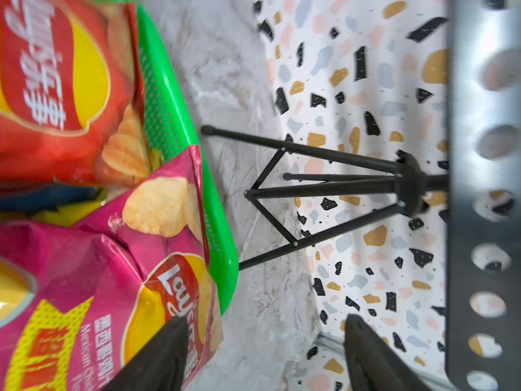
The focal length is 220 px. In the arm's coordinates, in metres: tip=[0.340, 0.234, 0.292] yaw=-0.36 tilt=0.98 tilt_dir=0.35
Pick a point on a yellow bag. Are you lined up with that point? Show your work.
Yellow bag: pixel (66, 214)
Going straight down, the gripper lands at: (171, 287)
Gap right in the image ≈ -0.043 m
Gap up in the image ≈ 0.048 m
Image right, in the arm's axes = (cos(yaw), sin(yaw)) = (cos(-0.36), sin(-0.36)) = (0.936, -0.352)
Image up, in the arm's axes = (-sin(yaw), cos(yaw)) = (0.352, 0.936)
Move = gap right × image right + gap up × image up = -0.043 × (0.936, -0.352) + 0.048 × (0.352, 0.936) = (-0.023, 0.060) m
Target = tip + move = (0.340, 0.234) + (-0.023, 0.060) = (0.317, 0.294) m
Distance to move = √((-0.023)² + 0.060²) = 0.064 m
Lined up (within 0.02 m)? 0.064 ≥ 0.02, so no
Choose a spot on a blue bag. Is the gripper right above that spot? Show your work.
Blue bag: pixel (20, 201)
Going straight down, the gripper lands at: (171, 287)
Gap right in the image ≈ -0.073 m
Gap up in the image ≈ 0.057 m
Image right, in the arm's axes = (cos(yaw), sin(yaw)) = (cos(-0.36), sin(-0.36)) = (0.936, -0.352)
Image up, in the arm's axes = (-sin(yaw), cos(yaw)) = (0.352, 0.936)
Move = gap right × image right + gap up × image up = -0.073 × (0.936, -0.352) + 0.057 × (0.352, 0.936) = (-0.048, 0.079) m
Target = tip + move = (0.340, 0.234) + (-0.048, 0.079) = (0.292, 0.313) m
Distance to move = √((-0.048)² + 0.079²) = 0.092 m
Lined up (within 0.02 m)? 0.092 ≥ 0.02, so no
